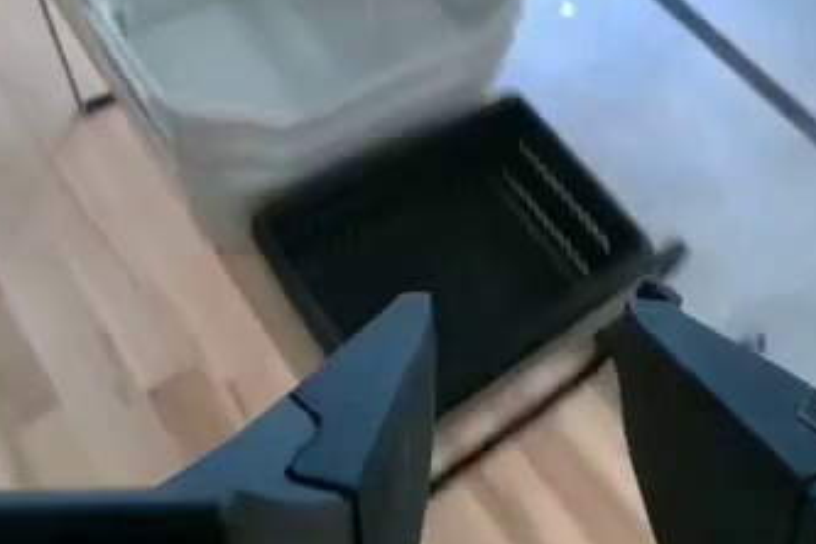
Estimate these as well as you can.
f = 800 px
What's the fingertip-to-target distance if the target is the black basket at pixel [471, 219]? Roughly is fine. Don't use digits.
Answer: Thirty-three centimetres
